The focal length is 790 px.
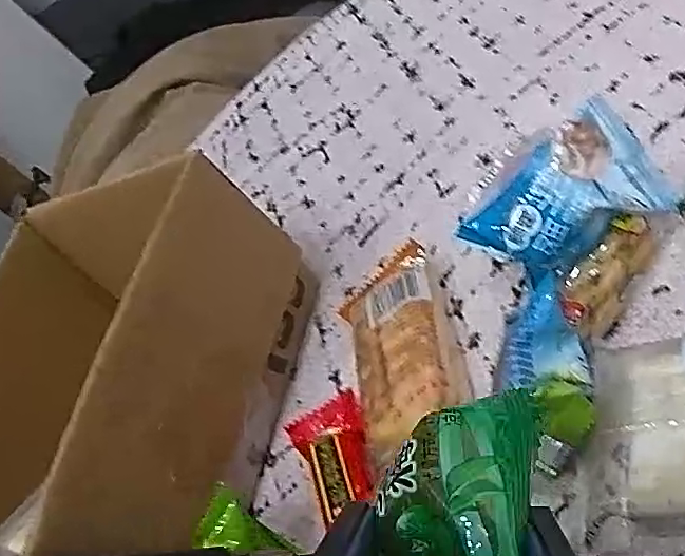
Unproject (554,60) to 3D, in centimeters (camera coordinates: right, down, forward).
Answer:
(9.5, -10.1, 34.3)

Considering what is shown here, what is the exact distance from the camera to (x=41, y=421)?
40.2cm

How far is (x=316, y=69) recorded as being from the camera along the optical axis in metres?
0.503

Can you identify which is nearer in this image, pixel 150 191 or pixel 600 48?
pixel 600 48

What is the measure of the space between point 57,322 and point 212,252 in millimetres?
150

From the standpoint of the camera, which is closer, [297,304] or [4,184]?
[297,304]

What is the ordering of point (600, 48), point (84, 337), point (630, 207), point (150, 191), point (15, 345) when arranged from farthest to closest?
point (84, 337) → point (15, 345) → point (150, 191) → point (600, 48) → point (630, 207)

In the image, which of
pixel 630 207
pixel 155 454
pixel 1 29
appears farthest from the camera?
pixel 1 29

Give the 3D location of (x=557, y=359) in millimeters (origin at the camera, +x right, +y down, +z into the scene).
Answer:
(63, 24, 225)

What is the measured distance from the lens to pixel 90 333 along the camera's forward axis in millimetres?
437

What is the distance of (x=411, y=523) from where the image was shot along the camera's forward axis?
0.128 m

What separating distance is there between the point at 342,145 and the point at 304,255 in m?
0.073

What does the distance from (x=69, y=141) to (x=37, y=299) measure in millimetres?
788

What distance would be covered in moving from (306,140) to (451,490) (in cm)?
35.5

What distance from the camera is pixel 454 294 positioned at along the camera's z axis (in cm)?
30.7

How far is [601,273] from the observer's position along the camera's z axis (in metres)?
0.240

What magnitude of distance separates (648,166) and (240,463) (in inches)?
7.70

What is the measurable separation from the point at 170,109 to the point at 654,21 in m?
0.633

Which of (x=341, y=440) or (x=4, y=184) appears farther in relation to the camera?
(x=4, y=184)

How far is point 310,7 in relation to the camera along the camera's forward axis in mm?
1436

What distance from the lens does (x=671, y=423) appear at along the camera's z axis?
0.189m

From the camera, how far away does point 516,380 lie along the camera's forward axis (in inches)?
8.62

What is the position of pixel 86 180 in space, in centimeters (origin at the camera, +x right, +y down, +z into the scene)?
(-31.3, -11.9, 91.7)
